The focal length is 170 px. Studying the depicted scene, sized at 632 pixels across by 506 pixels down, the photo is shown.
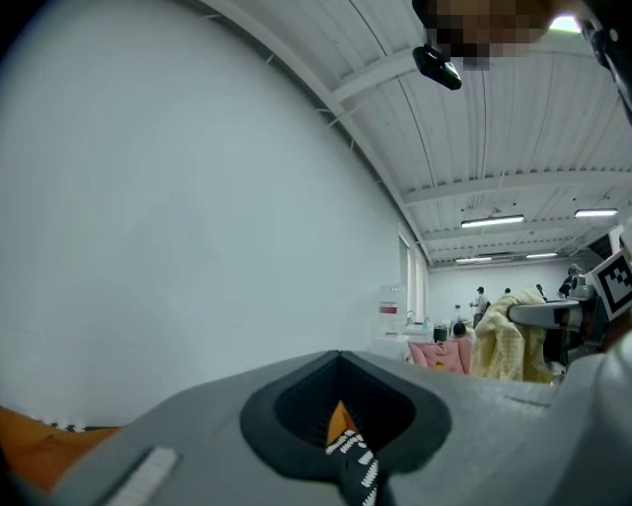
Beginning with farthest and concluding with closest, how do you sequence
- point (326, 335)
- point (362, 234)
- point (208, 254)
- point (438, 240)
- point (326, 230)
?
1. point (438, 240)
2. point (362, 234)
3. point (326, 230)
4. point (326, 335)
5. point (208, 254)

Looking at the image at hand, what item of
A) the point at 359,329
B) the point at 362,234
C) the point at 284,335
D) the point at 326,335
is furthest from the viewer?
the point at 362,234

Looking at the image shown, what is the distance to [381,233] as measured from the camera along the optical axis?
1.991m

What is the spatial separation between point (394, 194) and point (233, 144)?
2.119 m

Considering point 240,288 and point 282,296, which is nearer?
point 240,288

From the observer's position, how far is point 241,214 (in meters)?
0.743

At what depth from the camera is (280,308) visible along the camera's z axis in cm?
81.7

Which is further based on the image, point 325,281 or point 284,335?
point 325,281

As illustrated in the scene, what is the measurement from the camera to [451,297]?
3800mm

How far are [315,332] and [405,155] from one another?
2.115m

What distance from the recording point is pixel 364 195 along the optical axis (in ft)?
5.731

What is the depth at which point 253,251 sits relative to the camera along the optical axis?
76.4cm

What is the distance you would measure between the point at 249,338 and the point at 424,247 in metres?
4.331

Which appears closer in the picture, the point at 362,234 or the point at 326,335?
the point at 326,335

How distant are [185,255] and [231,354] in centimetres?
41.8

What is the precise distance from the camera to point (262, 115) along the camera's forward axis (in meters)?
0.867

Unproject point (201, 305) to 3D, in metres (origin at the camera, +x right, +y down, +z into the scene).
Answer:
(-0.424, 0.185, 0.564)

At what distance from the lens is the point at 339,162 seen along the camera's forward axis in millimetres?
1437

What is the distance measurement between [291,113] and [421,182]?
1.984 m

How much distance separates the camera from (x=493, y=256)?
3.152m

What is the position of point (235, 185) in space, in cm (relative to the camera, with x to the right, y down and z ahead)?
(-36.5, -30.4, 73.2)

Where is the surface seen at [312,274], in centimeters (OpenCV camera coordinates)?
(-2.5, 13.0, 102.3)

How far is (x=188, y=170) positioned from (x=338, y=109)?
127.0 centimetres
